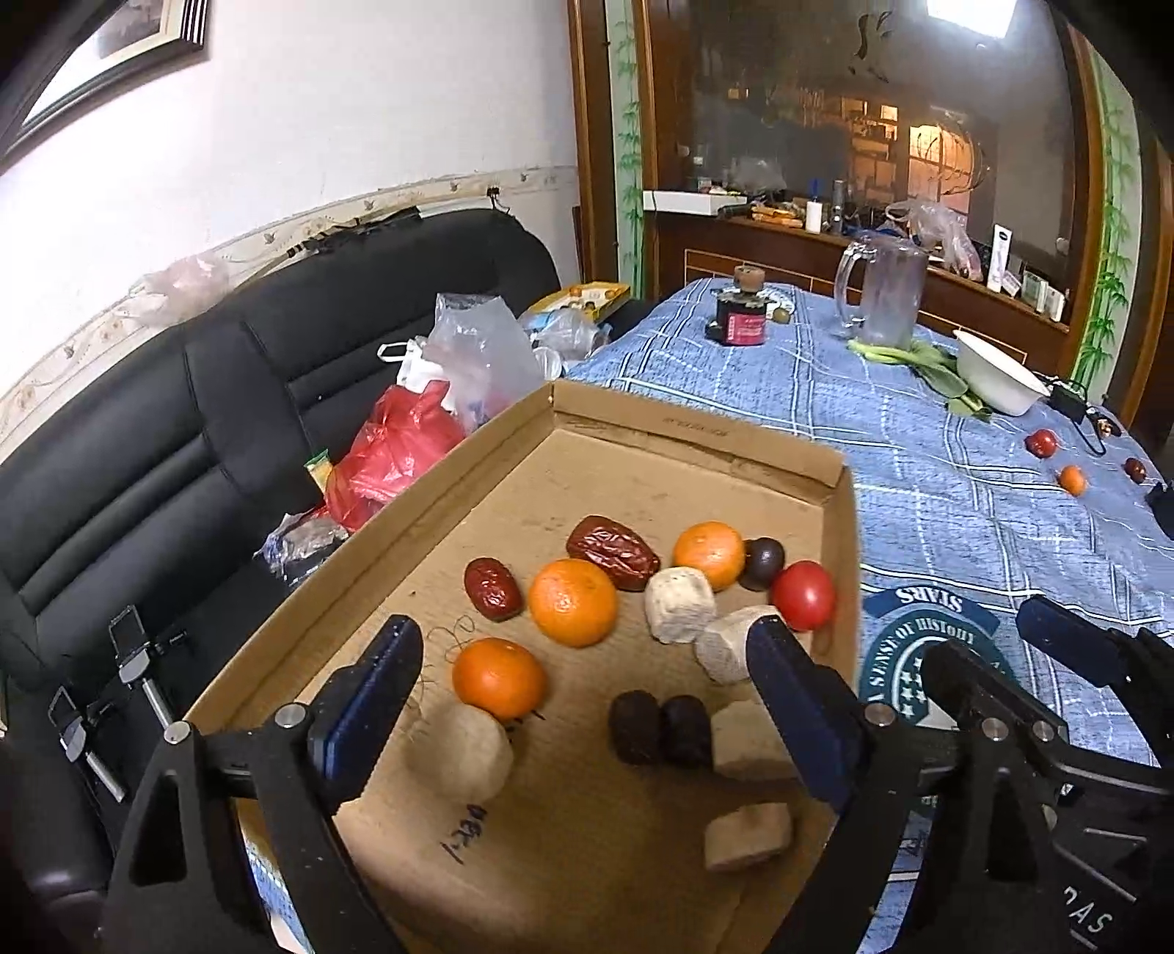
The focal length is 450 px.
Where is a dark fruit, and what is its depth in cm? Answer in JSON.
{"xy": [764, 555], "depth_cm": 19.7}
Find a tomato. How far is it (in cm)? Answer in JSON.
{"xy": [800, 591], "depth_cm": 18.1}
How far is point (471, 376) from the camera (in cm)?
69.3
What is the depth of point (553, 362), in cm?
93.2
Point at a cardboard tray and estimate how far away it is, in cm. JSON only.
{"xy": [588, 856], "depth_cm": 11.4}
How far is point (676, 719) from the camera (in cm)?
14.1
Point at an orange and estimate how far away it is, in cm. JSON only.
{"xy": [572, 594], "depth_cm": 16.7}
